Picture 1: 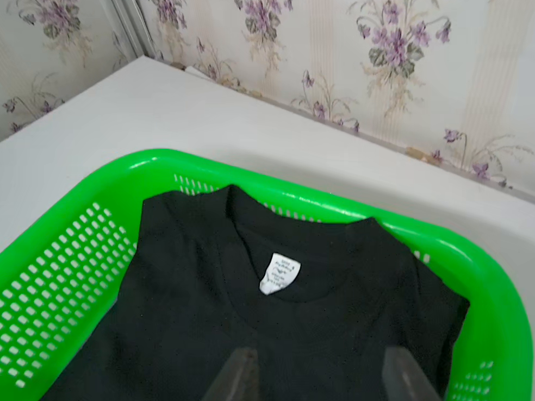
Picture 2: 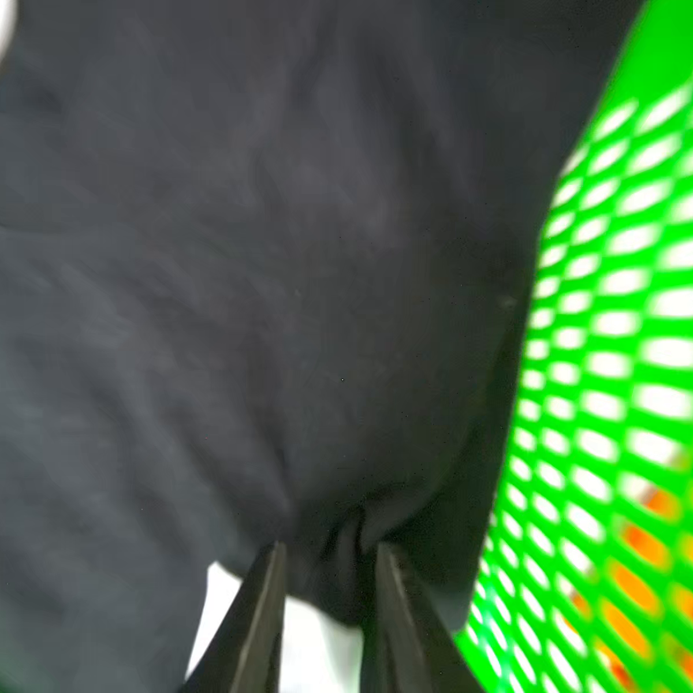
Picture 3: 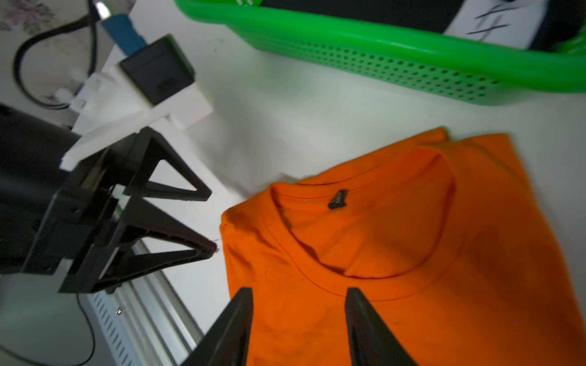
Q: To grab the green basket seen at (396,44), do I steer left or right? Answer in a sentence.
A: Horizontally, the green basket seen at (396,44) is offset from the gripper to the right.
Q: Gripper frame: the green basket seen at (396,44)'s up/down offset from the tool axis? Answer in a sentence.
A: To bring the jaws onto the green basket seen at (396,44) vertically in the wrist view, the gripper should travel 0.101 metres up.
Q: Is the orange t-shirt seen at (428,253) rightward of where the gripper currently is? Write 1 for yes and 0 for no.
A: 1
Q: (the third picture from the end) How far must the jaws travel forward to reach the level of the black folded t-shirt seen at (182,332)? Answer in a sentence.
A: In the gripper's forward direction, the gap from the tips to the black folded t-shirt seen at (182,332) measures 0.135 metres.
